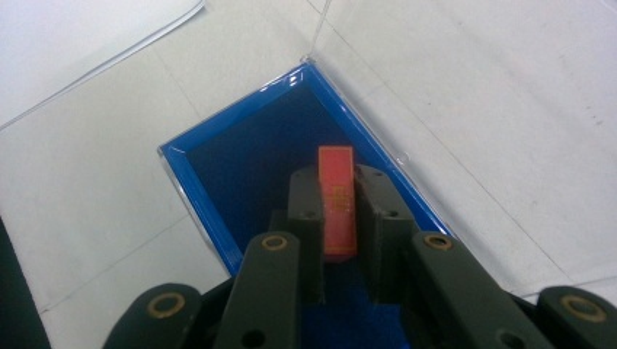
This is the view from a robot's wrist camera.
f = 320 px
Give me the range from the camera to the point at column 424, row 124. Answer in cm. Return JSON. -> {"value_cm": 16.0}
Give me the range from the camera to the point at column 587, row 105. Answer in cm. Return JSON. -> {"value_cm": 16.0}
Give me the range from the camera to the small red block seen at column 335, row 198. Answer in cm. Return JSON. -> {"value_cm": 9.5}
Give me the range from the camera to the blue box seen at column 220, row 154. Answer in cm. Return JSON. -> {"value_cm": 14.3}
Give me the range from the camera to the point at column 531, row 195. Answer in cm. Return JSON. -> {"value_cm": 14.7}
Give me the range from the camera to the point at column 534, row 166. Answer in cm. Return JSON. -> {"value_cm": 15.1}
